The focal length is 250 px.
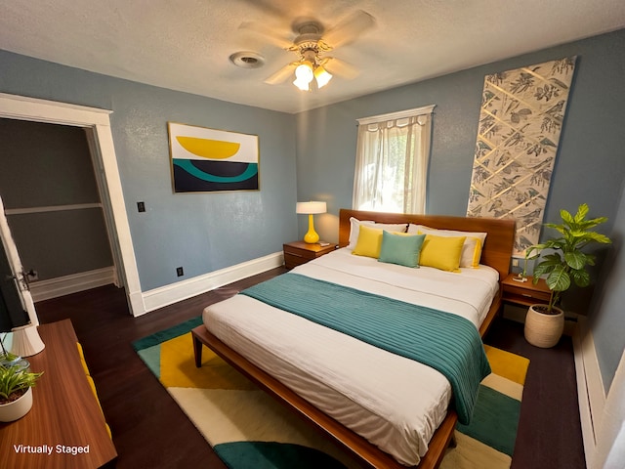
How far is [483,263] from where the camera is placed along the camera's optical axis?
270 centimetres

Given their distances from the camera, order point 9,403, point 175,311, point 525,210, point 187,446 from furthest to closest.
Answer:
1. point 175,311
2. point 525,210
3. point 187,446
4. point 9,403

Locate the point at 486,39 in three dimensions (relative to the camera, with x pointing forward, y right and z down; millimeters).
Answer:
(1981, 1357, -1517)

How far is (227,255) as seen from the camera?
3.68 meters

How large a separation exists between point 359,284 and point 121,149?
9.00 ft

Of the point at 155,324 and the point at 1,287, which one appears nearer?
the point at 1,287

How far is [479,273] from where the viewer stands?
243 centimetres

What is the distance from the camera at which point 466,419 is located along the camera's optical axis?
1.28 metres

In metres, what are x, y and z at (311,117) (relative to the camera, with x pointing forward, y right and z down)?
(3.95, -0.02, -1.81)

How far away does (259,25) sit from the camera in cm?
168

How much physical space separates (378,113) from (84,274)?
4.58 metres

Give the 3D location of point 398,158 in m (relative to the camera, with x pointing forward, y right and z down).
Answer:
(3.12, 1.06, -0.93)

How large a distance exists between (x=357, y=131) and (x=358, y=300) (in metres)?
2.44

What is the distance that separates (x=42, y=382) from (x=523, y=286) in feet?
11.4

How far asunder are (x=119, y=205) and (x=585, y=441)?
400cm

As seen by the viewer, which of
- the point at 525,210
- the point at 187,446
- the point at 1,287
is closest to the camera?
the point at 187,446

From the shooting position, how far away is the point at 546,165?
7.54 ft

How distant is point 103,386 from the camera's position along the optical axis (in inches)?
75.0

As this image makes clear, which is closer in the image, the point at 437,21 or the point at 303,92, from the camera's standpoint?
the point at 437,21

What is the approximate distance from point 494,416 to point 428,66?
292 cm

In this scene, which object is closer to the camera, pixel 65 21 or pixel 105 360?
pixel 65 21

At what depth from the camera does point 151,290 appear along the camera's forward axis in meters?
3.00

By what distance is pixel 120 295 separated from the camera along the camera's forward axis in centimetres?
342
